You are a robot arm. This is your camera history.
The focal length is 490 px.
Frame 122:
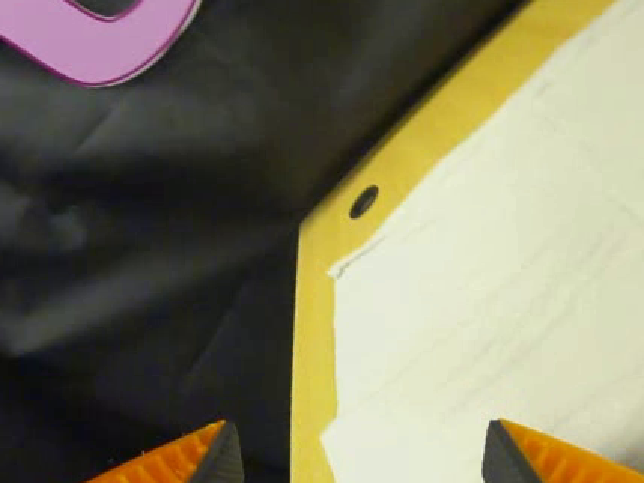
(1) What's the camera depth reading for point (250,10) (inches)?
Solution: 18.5
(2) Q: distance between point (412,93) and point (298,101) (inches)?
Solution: 6.3
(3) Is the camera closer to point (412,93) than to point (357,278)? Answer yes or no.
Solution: No
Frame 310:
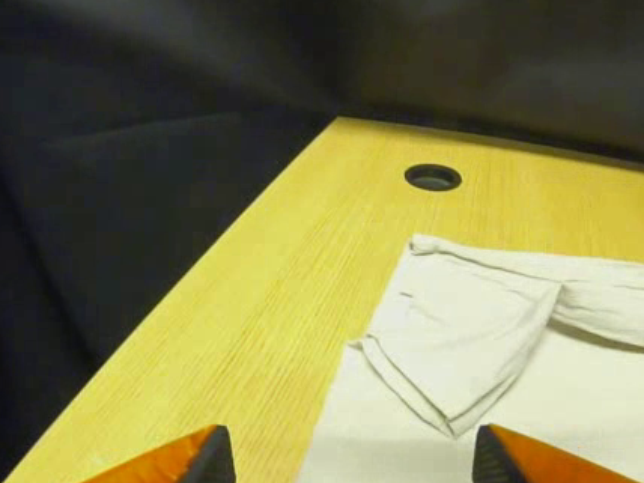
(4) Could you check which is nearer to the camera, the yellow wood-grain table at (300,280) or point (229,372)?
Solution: point (229,372)
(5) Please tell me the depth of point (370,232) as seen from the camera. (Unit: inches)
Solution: 13.7
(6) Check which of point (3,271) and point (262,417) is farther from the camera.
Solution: point (3,271)
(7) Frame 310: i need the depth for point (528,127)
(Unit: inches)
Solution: 18.8
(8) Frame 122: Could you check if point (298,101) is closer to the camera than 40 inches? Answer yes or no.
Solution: Yes
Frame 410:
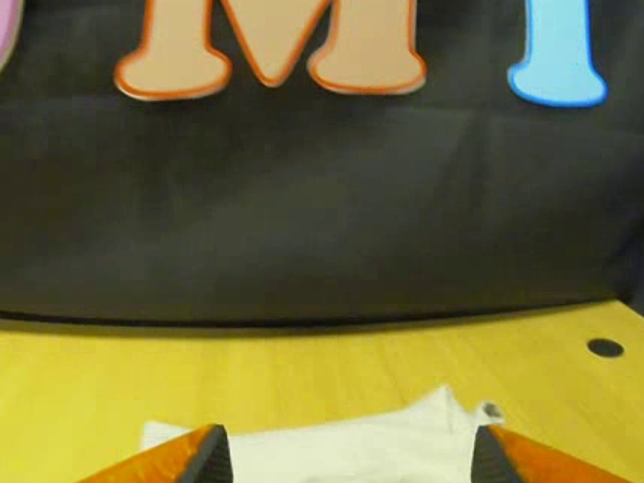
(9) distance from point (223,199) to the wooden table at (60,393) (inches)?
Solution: 12.1
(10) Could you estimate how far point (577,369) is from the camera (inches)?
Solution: 20.4
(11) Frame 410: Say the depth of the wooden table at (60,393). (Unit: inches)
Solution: 17.2
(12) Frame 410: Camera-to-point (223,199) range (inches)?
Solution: 21.0
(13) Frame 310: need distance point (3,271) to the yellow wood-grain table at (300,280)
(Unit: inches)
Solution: 15.3
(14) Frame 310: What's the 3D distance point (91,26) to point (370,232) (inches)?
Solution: 15.6
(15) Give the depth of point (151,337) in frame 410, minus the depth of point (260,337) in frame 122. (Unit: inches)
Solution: -6.6
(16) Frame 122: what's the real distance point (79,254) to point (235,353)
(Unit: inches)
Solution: 11.6
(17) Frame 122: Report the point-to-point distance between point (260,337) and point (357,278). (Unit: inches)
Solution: 12.1
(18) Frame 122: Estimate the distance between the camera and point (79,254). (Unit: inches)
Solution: 23.5
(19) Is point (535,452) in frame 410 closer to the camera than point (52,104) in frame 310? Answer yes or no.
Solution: Yes
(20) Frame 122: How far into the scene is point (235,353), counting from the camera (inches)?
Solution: 28.7
